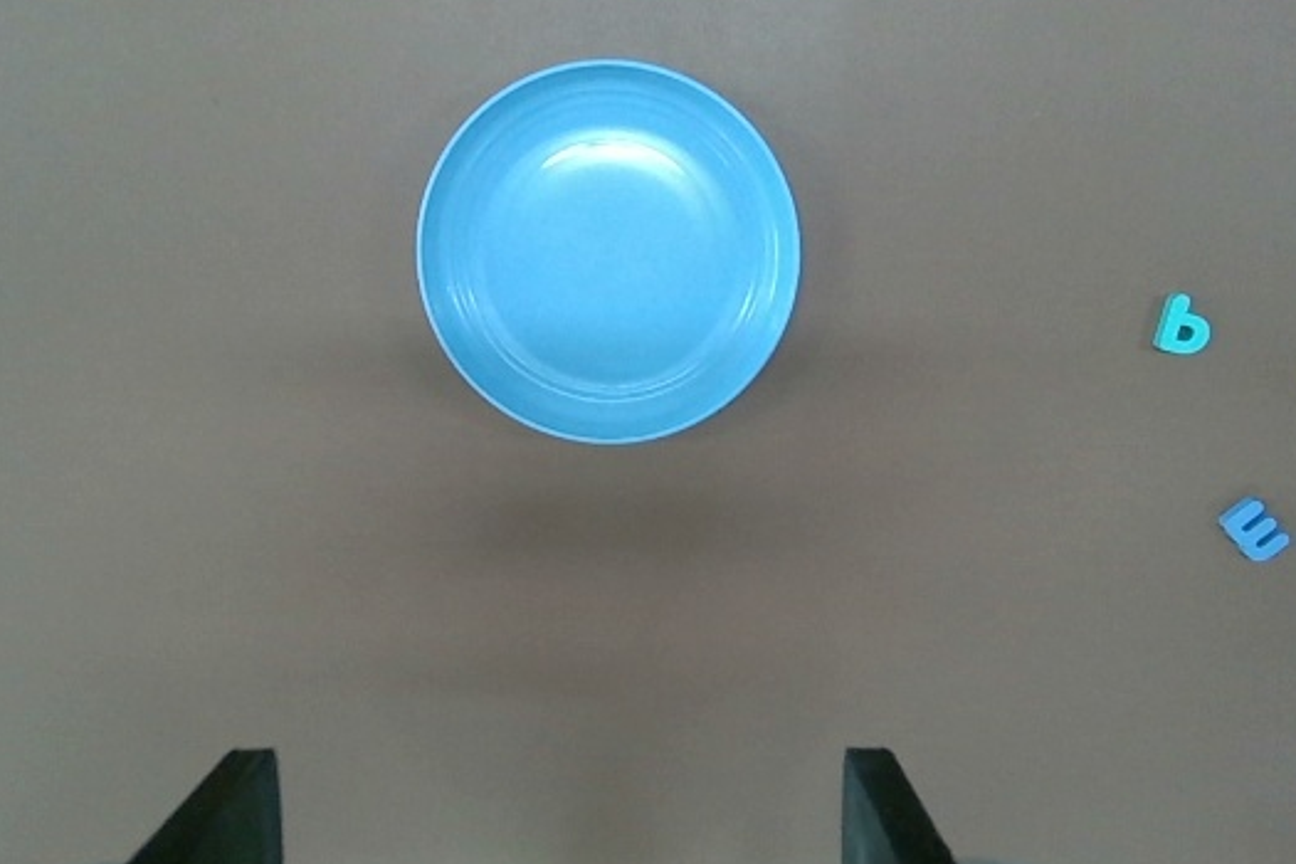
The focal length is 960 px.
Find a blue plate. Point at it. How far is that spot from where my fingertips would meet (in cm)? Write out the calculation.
Where the fingertips would meet: at (564, 769), depth ~ 16.4 cm
Blue plate: at (608, 223), depth ~ 50.6 cm
Ahead = object depth - fingertip depth = 50.6 - 16.4 = 34.2 cm
Right of the fingertips ~ 0.2 cm
Down from the fingertips ~ -16.0 cm
Distance = sqrt(ahead**2 + right**2 + down**2) = sqrt(34.2**2 + 0.2**2 + (-16.0)**2) = 37.8 cm
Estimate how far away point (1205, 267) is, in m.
0.512
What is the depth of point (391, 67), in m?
0.492
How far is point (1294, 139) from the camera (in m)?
0.494
